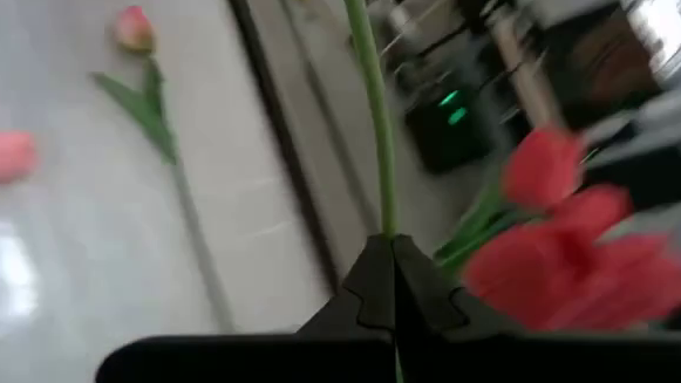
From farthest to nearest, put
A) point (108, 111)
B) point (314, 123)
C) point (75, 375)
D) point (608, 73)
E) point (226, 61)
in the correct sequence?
point (608, 73)
point (314, 123)
point (226, 61)
point (108, 111)
point (75, 375)

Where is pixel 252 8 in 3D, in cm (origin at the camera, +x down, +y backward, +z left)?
(-25.6, -53.0, 12.3)

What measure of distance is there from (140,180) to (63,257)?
3.47 inches

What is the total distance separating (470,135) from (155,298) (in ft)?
8.45

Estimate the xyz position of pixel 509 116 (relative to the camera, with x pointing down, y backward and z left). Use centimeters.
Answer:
(-57.8, -285.2, -130.2)

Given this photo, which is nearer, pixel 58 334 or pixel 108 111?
pixel 58 334

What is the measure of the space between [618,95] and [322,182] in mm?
2277

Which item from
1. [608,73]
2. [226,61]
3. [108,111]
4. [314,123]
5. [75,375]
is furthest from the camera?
[608,73]

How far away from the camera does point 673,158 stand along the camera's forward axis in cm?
272.6

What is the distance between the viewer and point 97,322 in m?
0.29

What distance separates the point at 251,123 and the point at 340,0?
2.55 m

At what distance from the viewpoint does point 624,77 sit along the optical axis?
2539mm

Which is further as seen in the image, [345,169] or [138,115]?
[345,169]

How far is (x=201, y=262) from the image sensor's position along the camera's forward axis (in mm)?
363

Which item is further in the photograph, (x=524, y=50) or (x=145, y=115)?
(x=524, y=50)

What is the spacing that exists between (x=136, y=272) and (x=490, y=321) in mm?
326

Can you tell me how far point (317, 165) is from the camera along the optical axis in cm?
186.8

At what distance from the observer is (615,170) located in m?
2.90

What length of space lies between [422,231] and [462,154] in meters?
0.66

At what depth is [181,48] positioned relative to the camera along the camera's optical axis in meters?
0.43

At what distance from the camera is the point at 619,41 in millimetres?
2489

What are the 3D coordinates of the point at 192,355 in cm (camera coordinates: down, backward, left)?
(1.5, -3.5, 1.4)

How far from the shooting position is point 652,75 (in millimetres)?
2462
